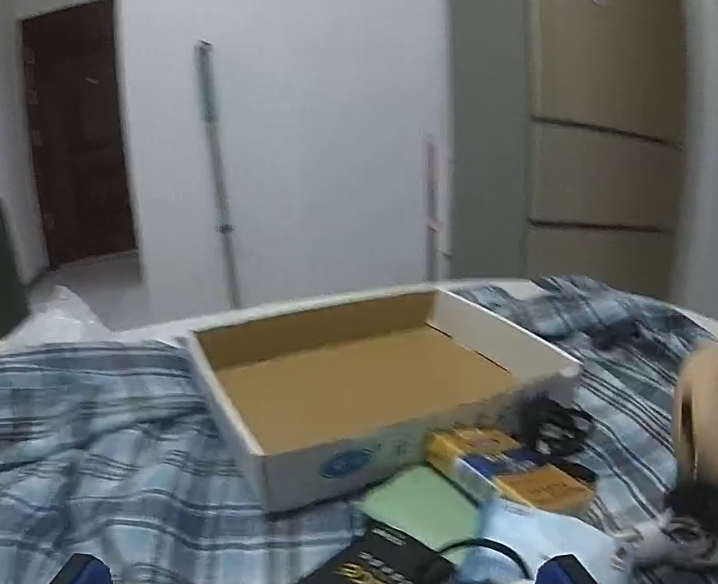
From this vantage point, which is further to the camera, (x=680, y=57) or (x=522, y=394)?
(x=680, y=57)

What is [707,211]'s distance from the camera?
4.550 feet

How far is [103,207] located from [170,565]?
4.037 meters

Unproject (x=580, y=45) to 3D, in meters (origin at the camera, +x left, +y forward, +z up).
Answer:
(-0.522, 1.045, 0.616)

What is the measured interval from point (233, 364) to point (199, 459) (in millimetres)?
118

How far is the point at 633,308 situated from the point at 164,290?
1.320 m

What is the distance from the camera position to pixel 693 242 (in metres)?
1.445

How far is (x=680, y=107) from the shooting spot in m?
1.160

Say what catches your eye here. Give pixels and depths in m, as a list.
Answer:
- yellow-and-blue carton (508, 465): 0.259 m
- box (325, 465): 0.256 m
- light-blue cloth (558, 540): 0.191 m
- green sheet (425, 506): 0.247 m
- small white striped soft toy (675, 540): 0.214 m

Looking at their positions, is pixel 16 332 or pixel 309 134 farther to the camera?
pixel 309 134

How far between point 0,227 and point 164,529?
0.952m

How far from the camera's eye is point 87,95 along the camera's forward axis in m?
3.370

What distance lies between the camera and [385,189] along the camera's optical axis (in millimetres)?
1566

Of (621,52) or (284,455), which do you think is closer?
(284,455)

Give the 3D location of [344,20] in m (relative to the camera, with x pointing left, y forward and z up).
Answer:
(0.029, 1.370, 0.817)

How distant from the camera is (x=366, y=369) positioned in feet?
1.360

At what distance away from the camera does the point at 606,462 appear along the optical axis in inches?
11.76

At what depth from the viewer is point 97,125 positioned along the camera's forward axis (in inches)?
136.43
